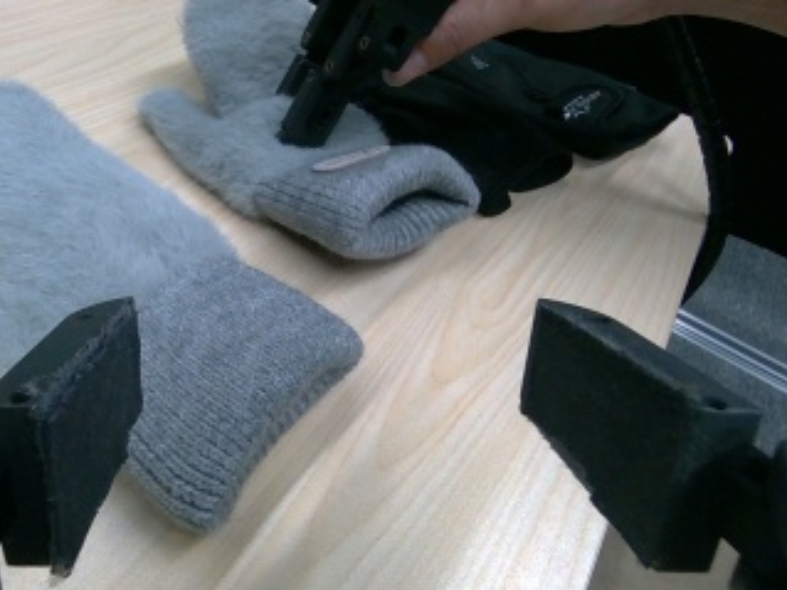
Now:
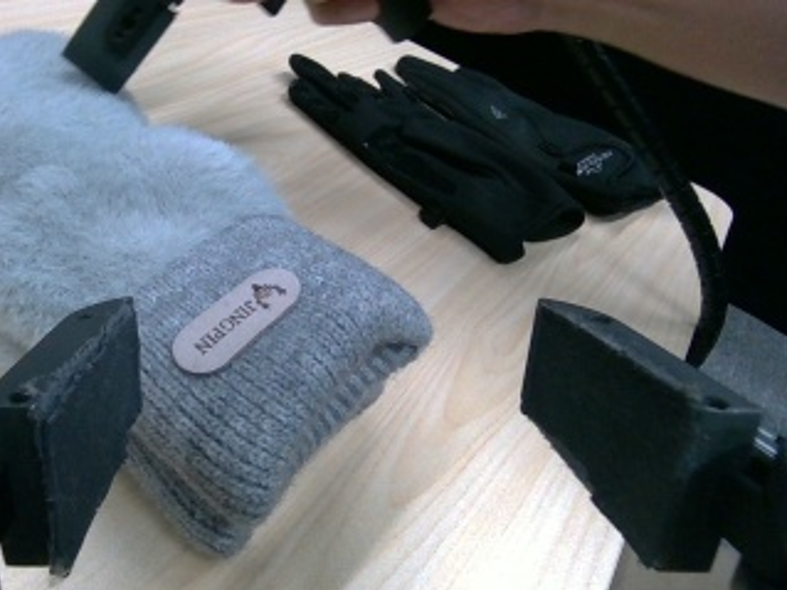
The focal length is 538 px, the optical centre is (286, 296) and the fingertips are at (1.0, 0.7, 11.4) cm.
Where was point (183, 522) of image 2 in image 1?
[162, 499]
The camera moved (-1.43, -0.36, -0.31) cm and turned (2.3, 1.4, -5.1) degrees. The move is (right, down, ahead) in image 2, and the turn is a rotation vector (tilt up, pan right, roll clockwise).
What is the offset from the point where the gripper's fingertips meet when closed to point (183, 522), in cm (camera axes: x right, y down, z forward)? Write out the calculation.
In image 1: (162, 499)
Lens distortion: small
Without the rotation = (162, 499) rotated by (-2.3, -1.4, 5.1) degrees = (127, 513)
Shift in x = 127 - 183 = -56 px
Pixels from centre = 127 - 286 = -159 px
Depth = (focal length · move right - pixels from centre · move ahead) / shift = (538 · (-1.43) - (-159) · (-0.31)) / (-56) = (-769.34 - 49.29) / (-56) = -818.63 / (-56) = 14.6 cm
Right of the camera = (x - centre x) · depth / focal length = (183 - 286) · 14.6 / 538 = -2.8 cm
Down from the camera = (y - centre y) · depth / focal length = (522 - 296) · 14.6 / 538 = 6.1 cm
From the fingertips = (right, down, depth) - fingertips = (-2.8, 6.1, 14.6) - (1.0, 0.7, 11.4) = (-3.8, 5.4, 3.2) cm
Would the fingertips close on that exact spot? no
